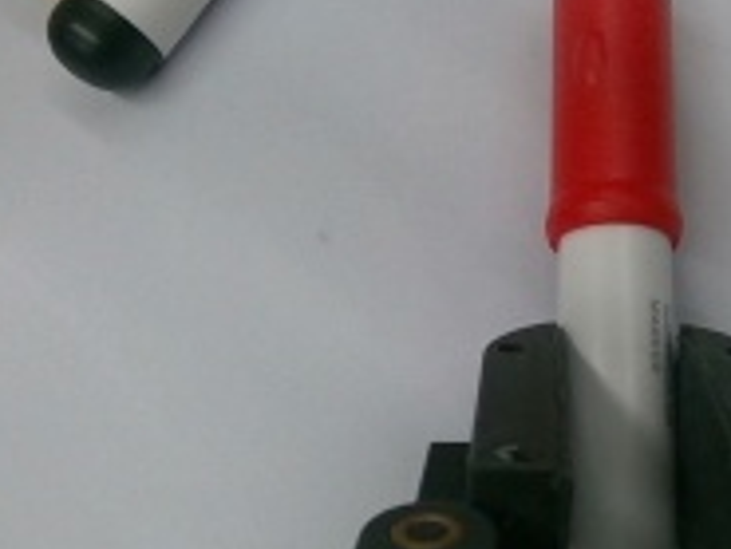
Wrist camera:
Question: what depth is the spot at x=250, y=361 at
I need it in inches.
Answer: 4.9 in from the camera.

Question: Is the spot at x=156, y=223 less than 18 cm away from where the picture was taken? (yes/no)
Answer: Yes

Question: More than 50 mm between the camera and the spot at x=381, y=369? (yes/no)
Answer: Yes

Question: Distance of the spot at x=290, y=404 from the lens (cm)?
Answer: It's roughly 12.2 cm from the lens.

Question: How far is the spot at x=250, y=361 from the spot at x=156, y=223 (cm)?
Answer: Approximately 2.6 cm.

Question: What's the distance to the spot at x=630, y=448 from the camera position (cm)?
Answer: The depth is 8.1 cm.

